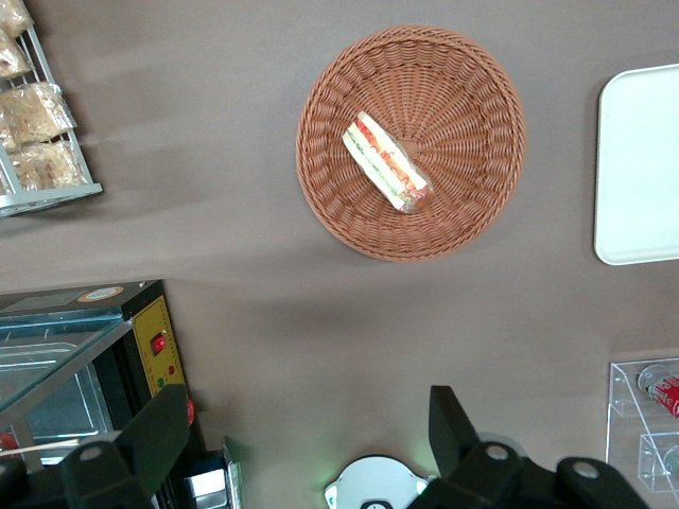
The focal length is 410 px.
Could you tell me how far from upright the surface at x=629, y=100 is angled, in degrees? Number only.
89
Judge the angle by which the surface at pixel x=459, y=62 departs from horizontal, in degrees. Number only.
61
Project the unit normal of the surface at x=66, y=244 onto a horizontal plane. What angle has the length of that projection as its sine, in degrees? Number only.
0
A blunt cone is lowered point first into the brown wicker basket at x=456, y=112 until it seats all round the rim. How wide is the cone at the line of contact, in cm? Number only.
27.4
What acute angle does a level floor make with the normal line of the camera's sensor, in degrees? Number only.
75
